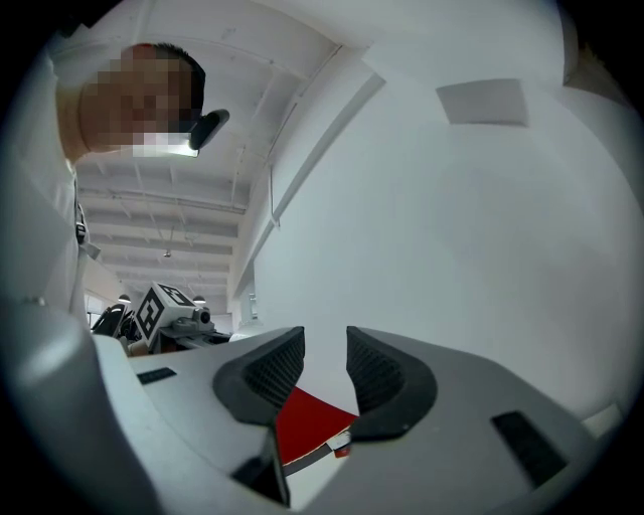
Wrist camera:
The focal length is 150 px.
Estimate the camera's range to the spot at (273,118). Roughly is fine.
about 161 cm
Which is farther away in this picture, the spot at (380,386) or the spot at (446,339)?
the spot at (446,339)
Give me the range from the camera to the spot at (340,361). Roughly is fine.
about 64 cm
